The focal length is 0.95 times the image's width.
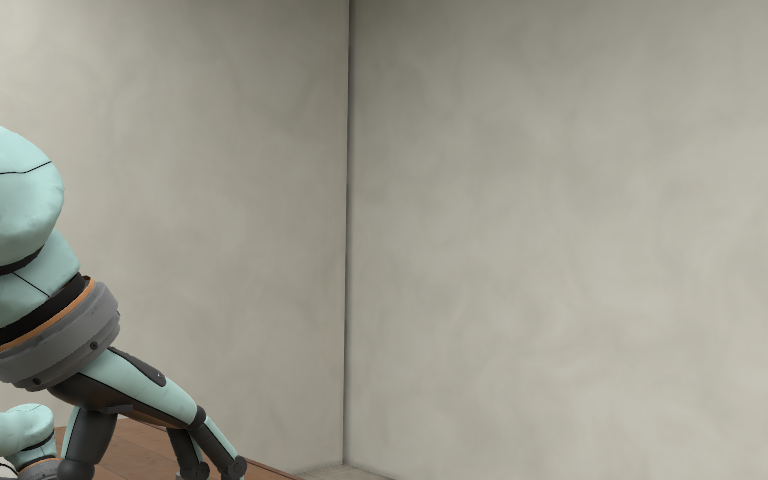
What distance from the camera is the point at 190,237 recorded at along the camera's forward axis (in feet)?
12.860

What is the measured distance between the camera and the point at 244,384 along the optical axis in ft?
13.528

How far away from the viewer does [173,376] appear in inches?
151.05

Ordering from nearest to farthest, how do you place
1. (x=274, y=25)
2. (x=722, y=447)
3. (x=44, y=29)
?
(x=722, y=447) < (x=44, y=29) < (x=274, y=25)

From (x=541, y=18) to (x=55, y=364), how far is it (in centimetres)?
359.0

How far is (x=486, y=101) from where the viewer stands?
3858 millimetres

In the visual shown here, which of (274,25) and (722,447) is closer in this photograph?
(722,447)

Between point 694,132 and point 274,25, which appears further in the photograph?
point 274,25

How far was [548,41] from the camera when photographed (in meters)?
3.582

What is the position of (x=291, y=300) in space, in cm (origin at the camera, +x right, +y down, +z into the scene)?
(-54.8, 35.9, 435.2)

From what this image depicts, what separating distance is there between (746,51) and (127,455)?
8.698 ft

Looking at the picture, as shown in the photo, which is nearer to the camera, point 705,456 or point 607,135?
point 705,456

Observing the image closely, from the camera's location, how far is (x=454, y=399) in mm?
3946

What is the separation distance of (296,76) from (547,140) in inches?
64.82

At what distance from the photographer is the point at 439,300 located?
4.054 meters

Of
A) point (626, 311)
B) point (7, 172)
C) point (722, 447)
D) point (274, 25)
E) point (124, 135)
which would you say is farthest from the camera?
point (274, 25)

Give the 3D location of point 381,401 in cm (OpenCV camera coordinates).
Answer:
(-1.5, 96.2, 437.2)

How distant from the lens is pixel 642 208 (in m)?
3.186

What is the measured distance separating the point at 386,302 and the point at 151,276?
136.3 centimetres

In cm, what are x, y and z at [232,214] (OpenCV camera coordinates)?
(-84.5, -14.2, 409.5)

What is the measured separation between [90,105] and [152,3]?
0.656 meters

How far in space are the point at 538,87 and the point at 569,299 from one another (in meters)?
1.050

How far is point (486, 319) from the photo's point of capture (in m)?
3.804
